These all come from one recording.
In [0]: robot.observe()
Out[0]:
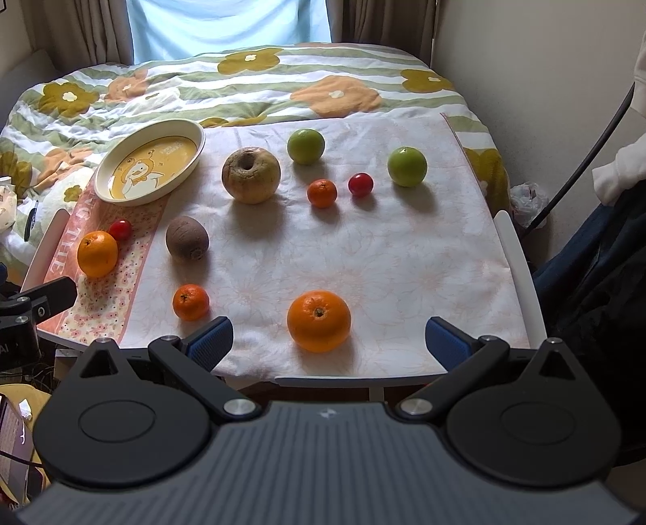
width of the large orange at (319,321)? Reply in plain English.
A gripper closing on the large orange at (319,321) needs an opening of about 57 millimeters.

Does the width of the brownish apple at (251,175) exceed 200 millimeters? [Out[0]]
No

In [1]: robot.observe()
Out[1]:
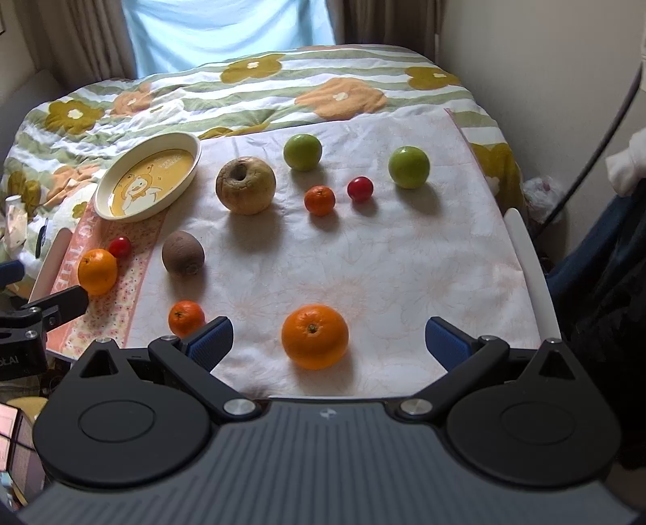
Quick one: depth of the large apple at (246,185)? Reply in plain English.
The large apple at (246,185) lies at roughly 325 millimeters from the camera.

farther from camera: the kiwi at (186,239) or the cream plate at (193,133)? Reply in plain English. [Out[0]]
Checking the kiwi at (186,239) against the cream plate at (193,133), the farther from the camera turns out to be the cream plate.

